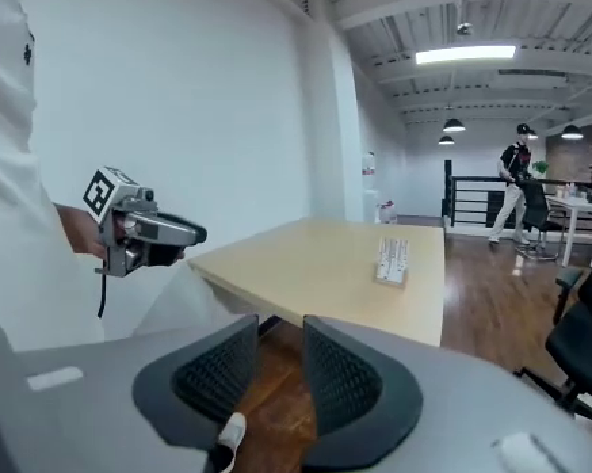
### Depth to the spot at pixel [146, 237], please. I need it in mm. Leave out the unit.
231

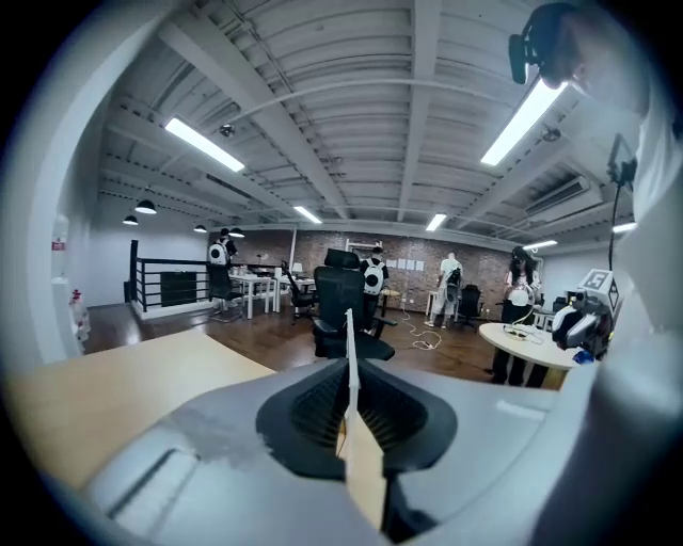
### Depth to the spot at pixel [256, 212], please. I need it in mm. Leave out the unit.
4673

